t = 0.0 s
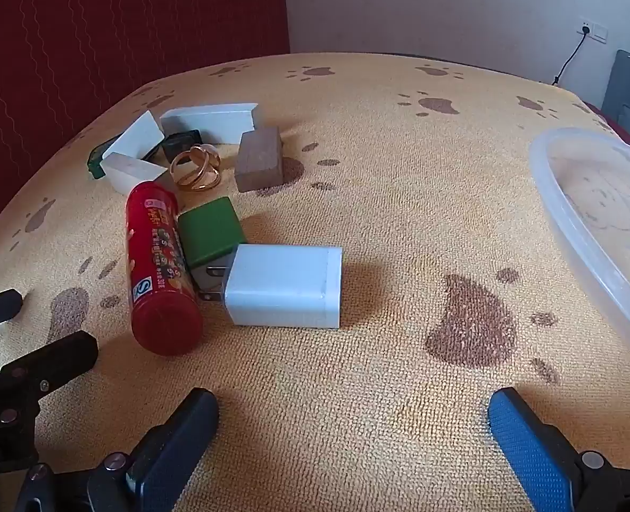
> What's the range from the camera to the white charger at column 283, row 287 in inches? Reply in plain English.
As far as I can tell, the white charger at column 283, row 287 is 4.6 in from the camera.
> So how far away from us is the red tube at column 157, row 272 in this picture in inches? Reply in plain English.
The scene depth at the red tube at column 157, row 272 is 4.4 in.
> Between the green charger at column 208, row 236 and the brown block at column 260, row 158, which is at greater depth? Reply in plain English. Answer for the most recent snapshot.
From the camera's viewpoint, the farther of the green charger at column 208, row 236 and the brown block at column 260, row 158 is the brown block.
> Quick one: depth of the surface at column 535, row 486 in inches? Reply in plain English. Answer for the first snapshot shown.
Measured from the camera, the surface at column 535, row 486 is 2.2 in away.
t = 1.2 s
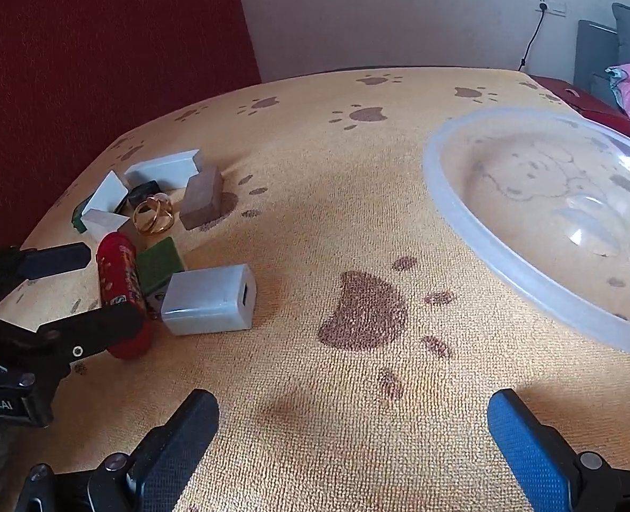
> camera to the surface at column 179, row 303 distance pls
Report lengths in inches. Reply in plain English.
Seen from the camera, the surface at column 179, row 303 lies at a depth of 5.8 in.
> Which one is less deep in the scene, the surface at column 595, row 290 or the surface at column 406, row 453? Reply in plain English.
In the comparison between the surface at column 595, row 290 and the surface at column 406, row 453, the closer to the camera is the surface at column 406, row 453.
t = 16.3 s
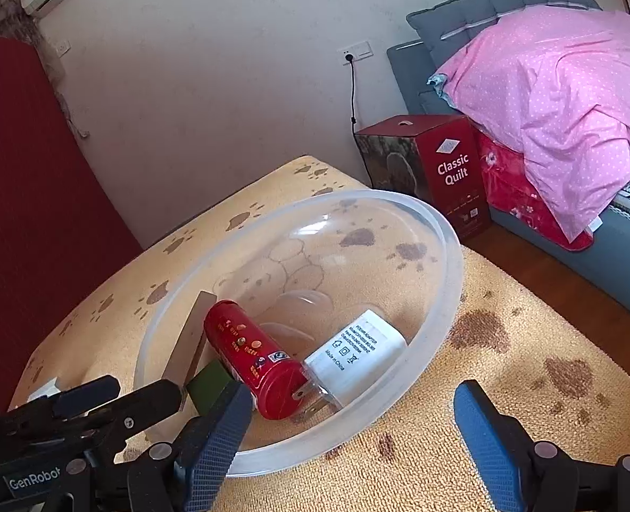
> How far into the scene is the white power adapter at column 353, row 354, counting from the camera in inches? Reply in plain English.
The scene depth at the white power adapter at column 353, row 354 is 5.7 in.
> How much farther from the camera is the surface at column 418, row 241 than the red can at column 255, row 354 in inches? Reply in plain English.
Behind the red can at column 255, row 354, at a greater camera distance, sits the surface at column 418, row 241, by 2.8 in.
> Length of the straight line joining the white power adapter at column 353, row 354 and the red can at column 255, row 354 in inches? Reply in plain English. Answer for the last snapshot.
Straight-line distance, the white power adapter at column 353, row 354 to the red can at column 255, row 354: 2.0 in.
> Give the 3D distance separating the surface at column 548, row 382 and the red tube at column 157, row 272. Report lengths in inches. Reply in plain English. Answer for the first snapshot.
The segment joining the surface at column 548, row 382 and the red tube at column 157, row 272 has a length of 6.1 in.
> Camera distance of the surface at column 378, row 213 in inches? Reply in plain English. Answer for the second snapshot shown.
The distance between the lens and the surface at column 378, row 213 is 7.6 in.
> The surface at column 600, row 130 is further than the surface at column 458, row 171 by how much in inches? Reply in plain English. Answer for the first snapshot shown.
The additional distance from the camera to the surface at column 600, row 130, beyond the surface at column 458, row 171, is 3.1 in.
